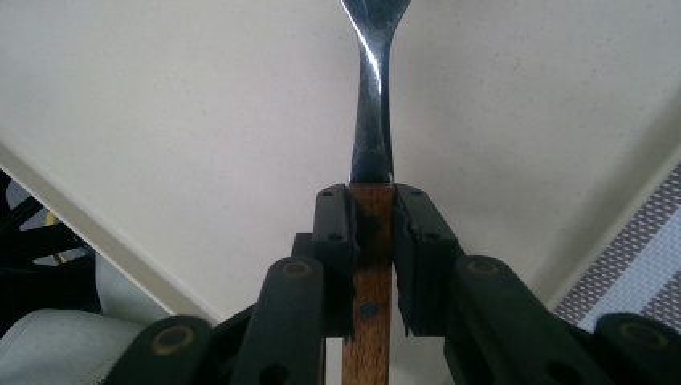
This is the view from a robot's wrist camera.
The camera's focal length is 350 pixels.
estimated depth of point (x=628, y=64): 10.8 cm
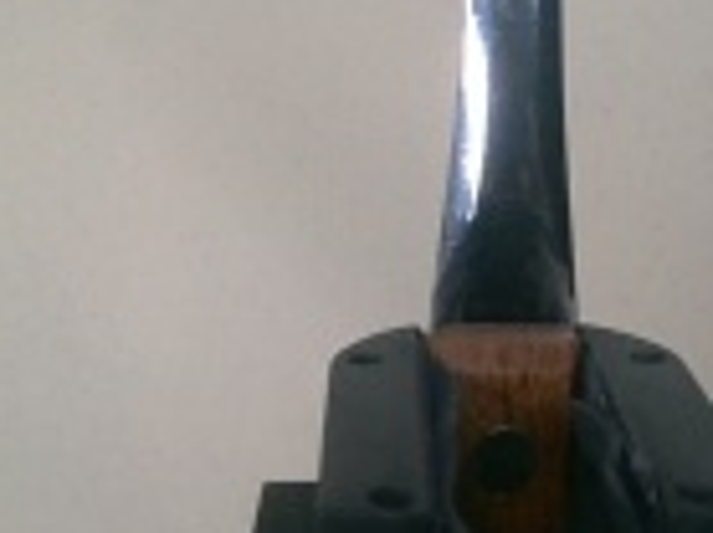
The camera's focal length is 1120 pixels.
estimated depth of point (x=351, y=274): 21.6 cm
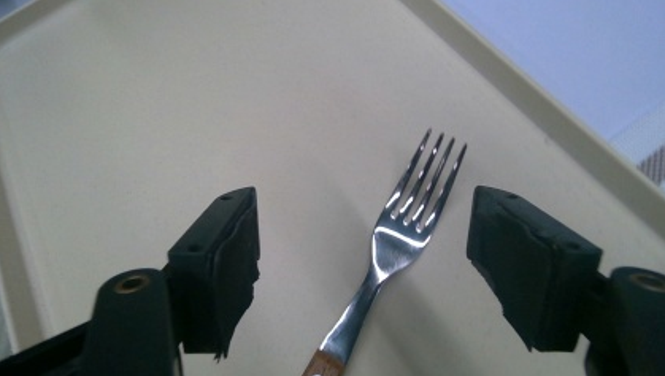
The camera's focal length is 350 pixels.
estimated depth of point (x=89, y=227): 18.6 cm
